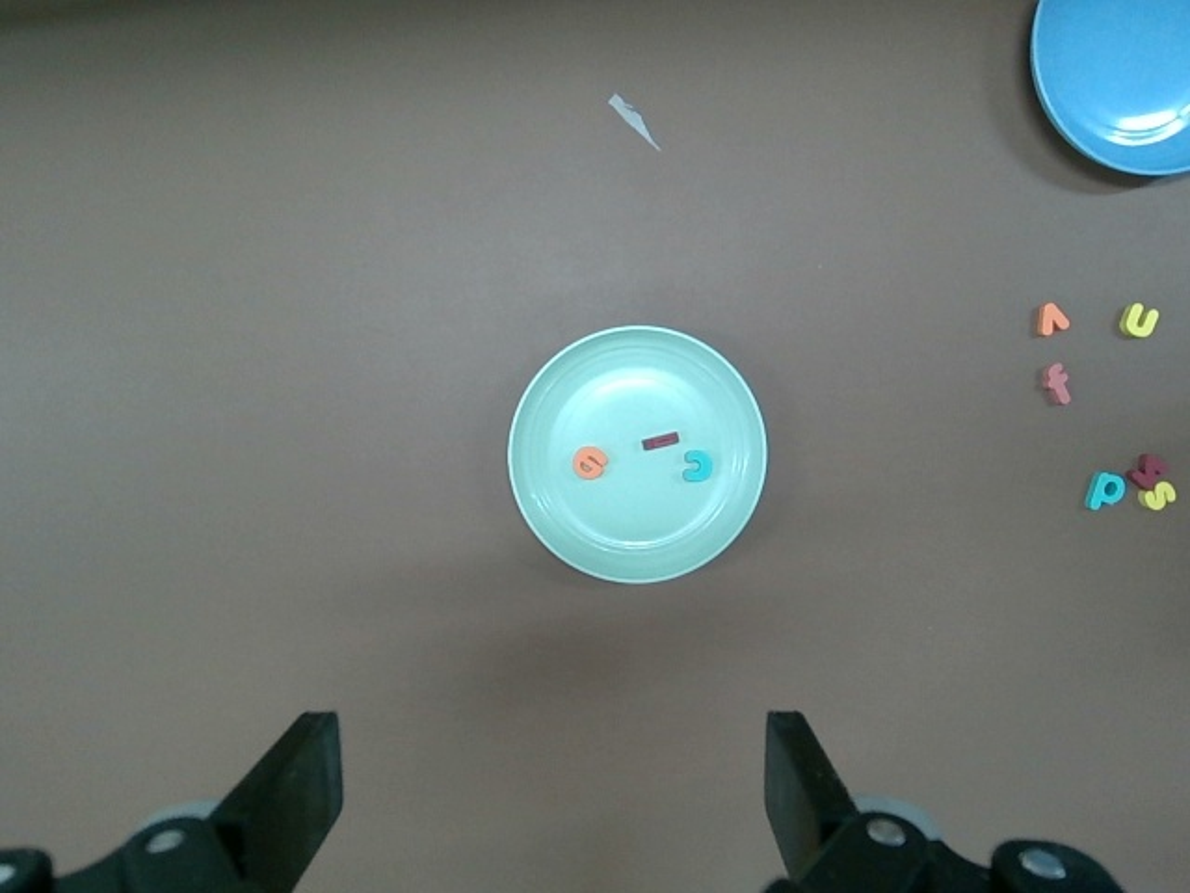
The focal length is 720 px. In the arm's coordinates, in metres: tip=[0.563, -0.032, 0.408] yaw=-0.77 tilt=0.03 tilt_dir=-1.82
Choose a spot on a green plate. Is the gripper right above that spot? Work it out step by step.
Green plate: at (642, 506)
Spot straight below the gripper: (581, 475)
Error right in the picture ≈ 0.048 m
Error up in the picture ≈ -0.027 m
Picture right, in the arm's axes = (cos(yaw), sin(yaw)) = (cos(-0.77), sin(-0.77)) = (0.718, -0.696)
Picture up, in the arm's axes = (-sin(yaw), cos(yaw)) = (0.696, 0.718)
Move = error right × picture right + error up × picture up = 0.048 × (0.718, -0.696) + (-0.027) × (0.696, 0.718) = (0.016, -0.053) m
New position = tip + move = (0.563, -0.032) + (0.016, -0.053) = (0.579, -0.085) m
Distance to move = √(0.016² + (-0.053)²) = 0.055 m
Lined up (within 0.02 m)? 0.055 ≥ 0.02, so no
